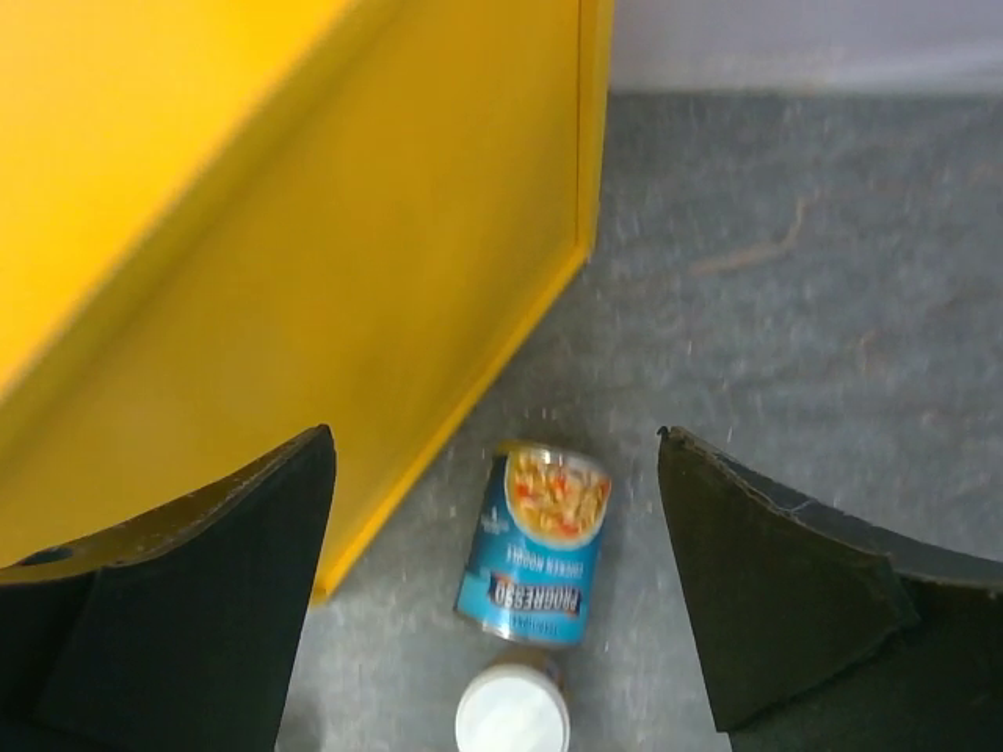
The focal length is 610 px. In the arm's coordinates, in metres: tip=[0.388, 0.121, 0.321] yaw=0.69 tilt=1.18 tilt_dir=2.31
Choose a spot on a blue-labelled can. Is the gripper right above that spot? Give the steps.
Blue-labelled can: at (538, 536)
Spot straight below the gripper: (543, 513)
Offset right in the image ≈ -0.004 m
Offset up in the image ≈ -0.014 m
Image right, in the arm's axes = (cos(yaw), sin(yaw)) = (cos(0.69), sin(0.69)) = (0.771, 0.637)
Image up, in the arm's axes = (-sin(yaw), cos(yaw)) = (-0.637, 0.771)
Move = offset right * image right + offset up * image up = -0.004 * (0.771, 0.637) + (-0.014) * (-0.637, 0.771) = (0.006, -0.013) m
Target = tip + move = (0.388, 0.121) + (0.006, -0.013) = (0.394, 0.108) m
Length of the move = sqrt(0.006^2 + (-0.013)^2) = 0.014 m
Lined up (within 0.02 m)? 0.014 < 0.02, so yes
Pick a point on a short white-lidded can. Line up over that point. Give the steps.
Short white-lidded can: at (513, 708)
Spot straight below the gripper: (543, 513)
Offset right in the image ≈ -0.021 m
Offset up in the image ≈ -0.110 m
Image right, in the arm's axes = (cos(yaw), sin(yaw)) = (cos(0.69), sin(0.69)) = (0.771, 0.637)
Image up, in the arm's axes = (-sin(yaw), cos(yaw)) = (-0.637, 0.771)
Move = offset right * image right + offset up * image up = -0.021 * (0.771, 0.637) + (-0.110) * (-0.637, 0.771) = (0.054, -0.098) m
Target = tip + move = (0.388, 0.121) + (0.054, -0.098) = (0.442, 0.023) m
Length of the move = sqrt(0.054^2 + (-0.098)^2) = 0.112 m
Lined up to begin with (within 0.02 m)? 0.112 >= 0.02, so no
